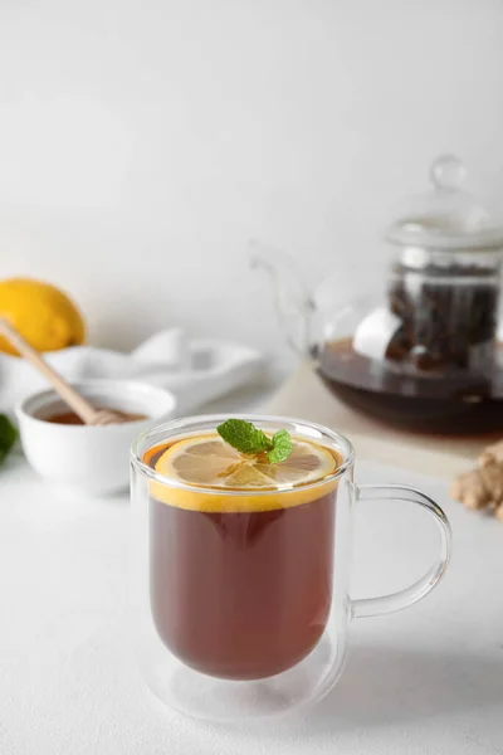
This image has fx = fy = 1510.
the glass cup at pixel column 252, row 579 breadth (millimeters): 95
the rim of glass cup at pixel column 216, row 419 size along longest axis (millimeters): 86
depth order the rim of glass cup at pixel column 216, row 419 vs the white bowl at pixel column 89, row 442 - farther: white bowl
the lemon slice at pixel column 239, row 476 overall length (millimeters): 65
the mint sprig at pixel column 255, row 439 estimated length (millimeters): 29
the white bowl at pixel column 89, row 442 aperture needed (millimeters): 78
the mint sprig at pixel column 255, row 439 distance from viewpoint (millimeters): 562
